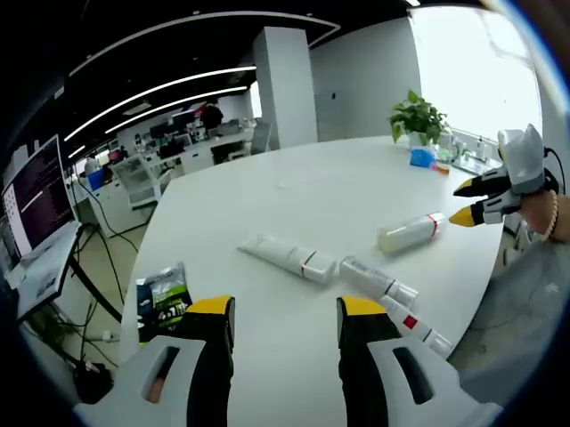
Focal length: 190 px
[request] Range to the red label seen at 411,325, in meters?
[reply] 0.148 m.
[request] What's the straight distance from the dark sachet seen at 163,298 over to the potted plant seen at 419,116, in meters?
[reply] 1.249 m.
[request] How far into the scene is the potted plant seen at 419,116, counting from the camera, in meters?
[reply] 0.746 m.
